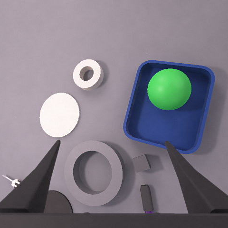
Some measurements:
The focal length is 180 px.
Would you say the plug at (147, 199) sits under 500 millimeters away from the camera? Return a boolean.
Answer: true
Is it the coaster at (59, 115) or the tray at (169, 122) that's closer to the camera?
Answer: the tray
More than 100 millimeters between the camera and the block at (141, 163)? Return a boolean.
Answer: true
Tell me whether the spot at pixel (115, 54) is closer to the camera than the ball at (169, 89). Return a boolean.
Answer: false
